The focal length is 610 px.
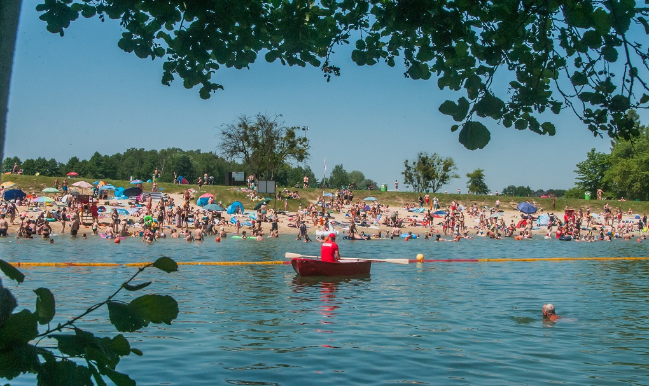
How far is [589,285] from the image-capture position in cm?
2012

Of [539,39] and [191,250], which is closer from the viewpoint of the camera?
[539,39]

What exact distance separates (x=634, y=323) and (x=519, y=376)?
5862 mm

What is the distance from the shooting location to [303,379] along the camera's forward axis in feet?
28.3

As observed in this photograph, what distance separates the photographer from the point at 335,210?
2075 inches

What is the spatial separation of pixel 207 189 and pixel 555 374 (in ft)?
156

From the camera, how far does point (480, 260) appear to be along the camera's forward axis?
27.1 m

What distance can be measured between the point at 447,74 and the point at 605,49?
1.16m

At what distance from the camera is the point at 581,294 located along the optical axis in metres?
17.9

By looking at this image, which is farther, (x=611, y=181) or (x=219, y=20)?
(x=611, y=181)

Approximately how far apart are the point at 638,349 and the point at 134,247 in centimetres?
2505

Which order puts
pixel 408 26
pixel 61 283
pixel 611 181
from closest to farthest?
pixel 408 26
pixel 61 283
pixel 611 181

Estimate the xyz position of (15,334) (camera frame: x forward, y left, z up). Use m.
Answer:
(2.89, 1.45, -0.66)

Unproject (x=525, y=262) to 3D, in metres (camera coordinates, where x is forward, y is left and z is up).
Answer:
(27.78, -9.08, -3.17)

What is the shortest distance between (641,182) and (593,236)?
32.4m

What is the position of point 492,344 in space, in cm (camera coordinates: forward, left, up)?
(1093, -299, -271)

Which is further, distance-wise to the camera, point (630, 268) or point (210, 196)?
point (210, 196)

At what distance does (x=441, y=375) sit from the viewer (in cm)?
889

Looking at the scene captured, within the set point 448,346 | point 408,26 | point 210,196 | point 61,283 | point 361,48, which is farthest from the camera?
point 210,196

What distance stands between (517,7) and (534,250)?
33788 mm

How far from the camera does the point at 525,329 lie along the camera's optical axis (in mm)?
12443

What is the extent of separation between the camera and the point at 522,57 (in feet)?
16.3

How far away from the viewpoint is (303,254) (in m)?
29.6
